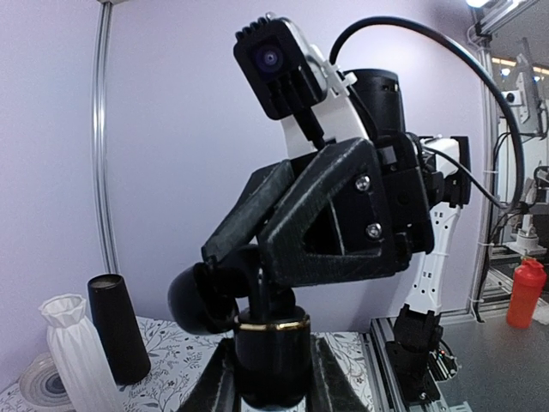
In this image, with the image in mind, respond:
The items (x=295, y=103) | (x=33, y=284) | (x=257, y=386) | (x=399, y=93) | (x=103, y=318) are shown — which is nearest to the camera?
(x=257, y=386)

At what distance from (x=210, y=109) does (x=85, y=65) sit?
40.2cm

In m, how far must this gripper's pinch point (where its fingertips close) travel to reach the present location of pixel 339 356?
0.556

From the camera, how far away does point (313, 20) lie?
599mm

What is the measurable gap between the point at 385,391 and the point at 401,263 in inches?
18.17

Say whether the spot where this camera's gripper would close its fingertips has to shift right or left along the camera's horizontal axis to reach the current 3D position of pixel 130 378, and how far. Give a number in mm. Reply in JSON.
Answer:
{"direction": "left", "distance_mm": 273}

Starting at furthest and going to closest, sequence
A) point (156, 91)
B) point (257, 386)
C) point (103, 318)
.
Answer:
point (156, 91), point (103, 318), point (257, 386)

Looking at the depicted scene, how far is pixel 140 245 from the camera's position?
75.2cm

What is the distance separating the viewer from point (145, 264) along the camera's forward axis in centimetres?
76.0

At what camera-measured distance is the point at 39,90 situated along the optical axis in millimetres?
492

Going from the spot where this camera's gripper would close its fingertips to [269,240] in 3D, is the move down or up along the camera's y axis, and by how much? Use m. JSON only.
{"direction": "up", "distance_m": 0.041}

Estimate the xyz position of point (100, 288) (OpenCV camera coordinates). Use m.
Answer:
(-0.293, 0.148, 0.428)

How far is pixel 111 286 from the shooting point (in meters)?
0.443

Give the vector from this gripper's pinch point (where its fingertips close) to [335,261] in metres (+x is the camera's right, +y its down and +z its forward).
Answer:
(0.022, -0.031, 0.008)

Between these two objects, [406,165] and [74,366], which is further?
[74,366]

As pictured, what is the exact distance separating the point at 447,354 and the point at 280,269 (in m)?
0.625

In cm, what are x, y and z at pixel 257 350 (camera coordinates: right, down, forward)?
(-0.4, 3.9, 7.1)

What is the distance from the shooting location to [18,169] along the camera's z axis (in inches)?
18.07

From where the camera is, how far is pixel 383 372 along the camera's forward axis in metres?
0.493

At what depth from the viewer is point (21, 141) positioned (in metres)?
0.463

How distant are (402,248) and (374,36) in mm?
637

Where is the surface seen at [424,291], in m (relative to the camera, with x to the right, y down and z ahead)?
(0.258, 0.151, 0.435)

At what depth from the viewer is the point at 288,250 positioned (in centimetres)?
8.4

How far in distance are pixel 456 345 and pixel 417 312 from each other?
0.230 metres

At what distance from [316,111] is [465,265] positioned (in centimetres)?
71.0

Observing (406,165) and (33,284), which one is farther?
(33,284)

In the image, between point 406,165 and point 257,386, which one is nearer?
point 257,386
